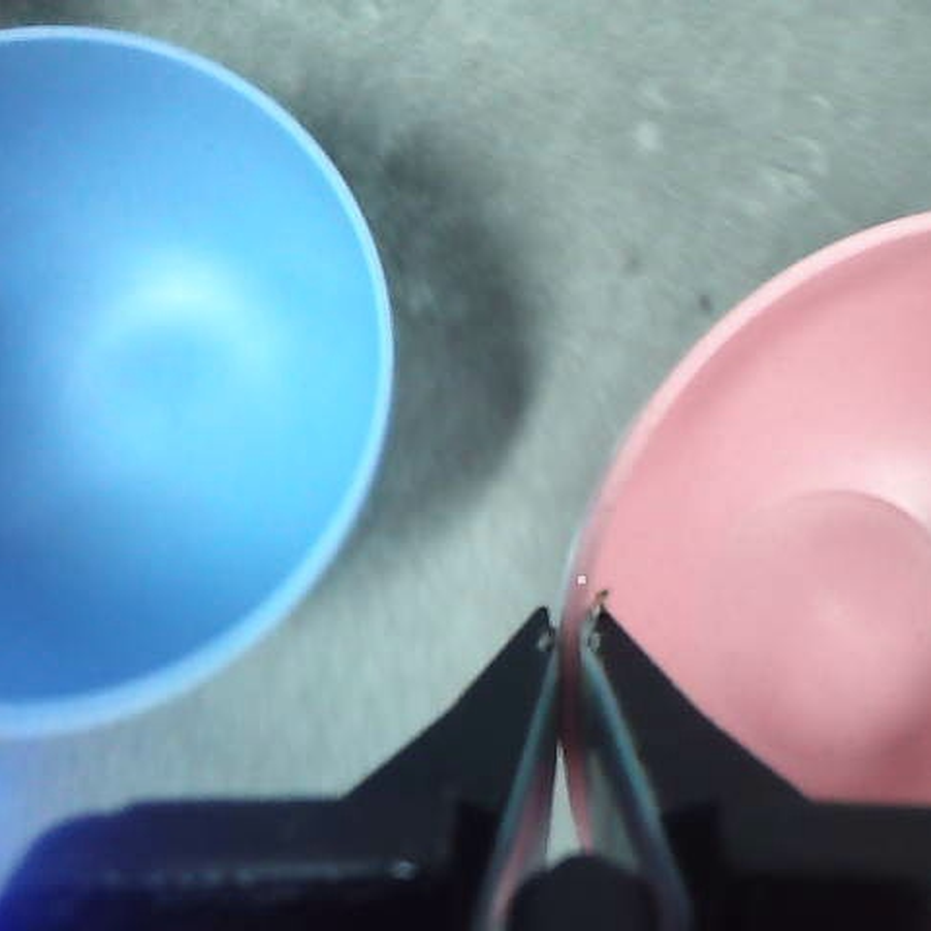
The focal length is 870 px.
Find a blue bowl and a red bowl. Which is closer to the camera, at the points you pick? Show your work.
Blue bowl: at (136, 371), depth ≈ 24.5 cm
Red bowl: at (902, 544), depth ≈ 17.8 cm
Depths: 17.8 < 24.5
Closer to the camera: red bowl
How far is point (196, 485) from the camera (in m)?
0.241
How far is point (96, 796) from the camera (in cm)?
24.1
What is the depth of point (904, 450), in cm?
17.4
